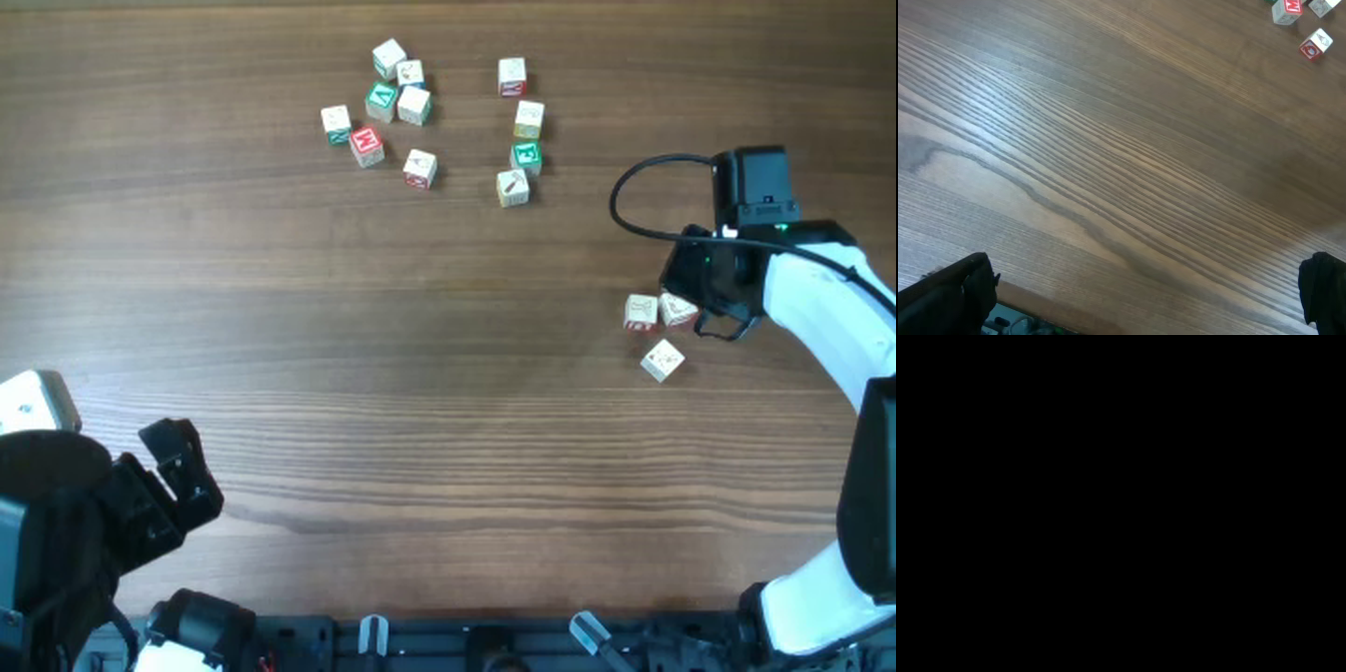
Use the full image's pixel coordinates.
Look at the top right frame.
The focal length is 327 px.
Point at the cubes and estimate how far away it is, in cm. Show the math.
Pixel: (1287, 5)
Endpoints: (1272, 9), (1302, 9)
Size in pixels = 1302 - 1272 = 30 px
Real size ~ 4.3 cm
Depth = focal length * real size / size in pixels = 327 * 4.3 / 30 = 46.9 cm
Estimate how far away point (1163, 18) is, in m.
0.47
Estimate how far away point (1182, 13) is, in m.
0.47
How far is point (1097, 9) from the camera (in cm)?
44.7
